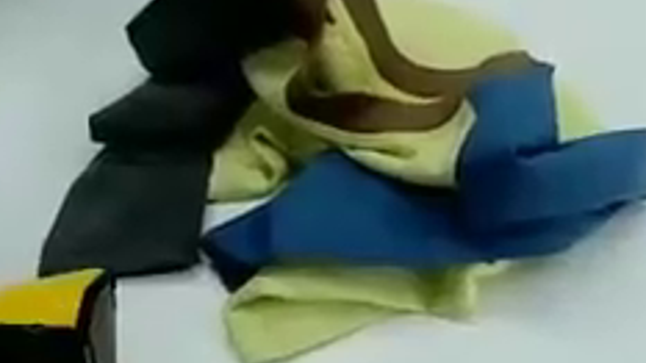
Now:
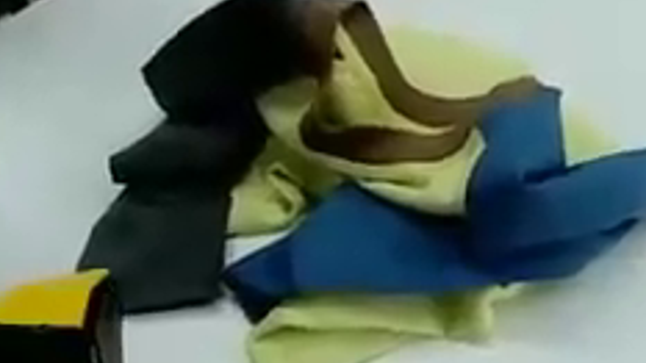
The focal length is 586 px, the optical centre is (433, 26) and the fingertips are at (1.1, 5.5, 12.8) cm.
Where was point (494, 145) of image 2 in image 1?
[485, 118]
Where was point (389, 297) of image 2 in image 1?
[371, 270]
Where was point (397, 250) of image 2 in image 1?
[382, 221]
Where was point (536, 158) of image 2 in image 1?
[529, 133]
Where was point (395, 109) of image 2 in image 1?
[383, 77]
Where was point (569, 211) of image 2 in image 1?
[559, 189]
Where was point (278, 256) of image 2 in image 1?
[258, 222]
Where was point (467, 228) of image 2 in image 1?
[457, 200]
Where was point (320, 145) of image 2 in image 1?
[306, 110]
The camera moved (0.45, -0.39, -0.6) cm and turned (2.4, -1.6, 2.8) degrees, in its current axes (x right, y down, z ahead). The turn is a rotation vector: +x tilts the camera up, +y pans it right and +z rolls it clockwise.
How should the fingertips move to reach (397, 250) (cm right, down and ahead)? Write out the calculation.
In image 1: (382, 221)
Lens distortion: small
With the camera's turn undone = (382, 221) rotated by (-2.4, 1.6, -2.8) degrees = (408, 250)
Shift in x = 408 - 397 = 11 px
Pixels from centre = 408 - 433 = -25 px
Depth = (focal length * move right - pixels from centre * move ahead) / shift = (586 * 0.45 - (-25) * (-0.6)) / 11 = (263.7 - 15) / 11 = 248.7 / 11 = 22.6 cm
Right of the camera ~ -1.4 cm
Down from the camera ~ 9.1 cm
Offset = (right, down, depth) - fingertips = (-1.4, 9.1, 22.6) - (1.1, 5.5, 12.8) = (-2.5, 3.6, 9.8) cm
Would the fingertips close on that exact spot? no
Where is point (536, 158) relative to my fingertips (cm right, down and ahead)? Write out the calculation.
In image 1: (529, 133)
Lens distortion: small
With the camera's turn undone = (529, 133) rotated by (-2.4, 1.6, -2.8) degrees = (553, 154)
Shift in x = 553 - 536 = 17 px
Pixels from centre = 553 - 433 = 120 px
Depth = (focal length * move right - pixels from centre * move ahead) / shift = (586 * 0.45 - 120 * (-0.6)) / 17 = (263.7 - (-72)) / 17 = 335.7 / 17 = 19.7 cm
Right of the camera ~ 3.6 cm
Down from the camera ~ 4.6 cm
Offset = (right, down, depth) - fingertips = (3.6, 4.6, 19.7) - (1.1, 5.5, 12.8) = (2.5, -0.9, 6.9) cm
Would the fingertips close on that exact spot? no
